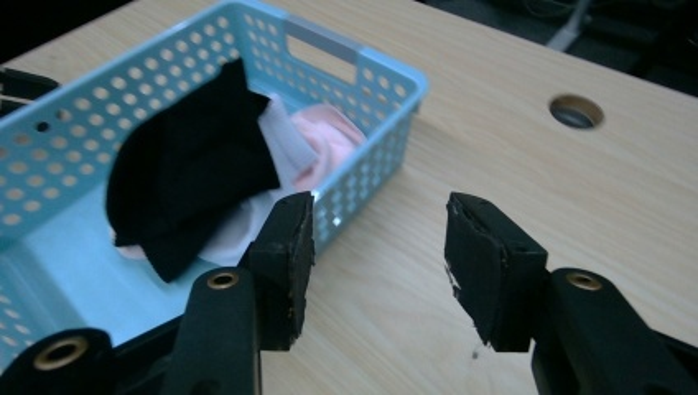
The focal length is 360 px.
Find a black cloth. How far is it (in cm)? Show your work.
Pixel: (193, 163)
Endpoints: (115, 239), (265, 105)
Apparent span = sqrt((265 - 115)**2 + (239 - 105)**2) = 201 px
True span ~ 14.3 cm
Distance from the camera = focal length * true span / apparent span = 360 * 14.3 / 201 = 25.6 cm
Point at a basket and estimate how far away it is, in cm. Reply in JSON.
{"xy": [71, 285], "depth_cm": 25.7}
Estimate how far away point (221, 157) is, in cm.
23.8
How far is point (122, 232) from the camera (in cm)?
24.9
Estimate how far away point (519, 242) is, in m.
0.071
